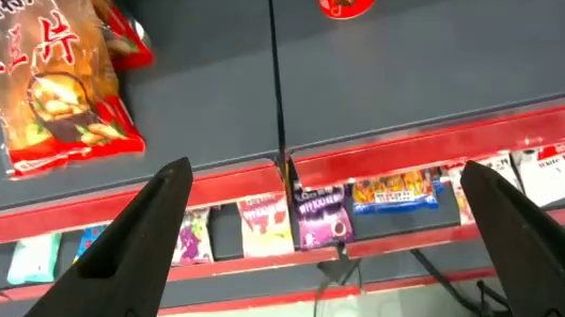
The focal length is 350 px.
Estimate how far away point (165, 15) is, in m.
0.46
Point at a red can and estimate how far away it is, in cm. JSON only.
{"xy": [349, 9], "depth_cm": 36.6}
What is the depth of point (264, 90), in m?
0.37
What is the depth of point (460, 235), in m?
0.68
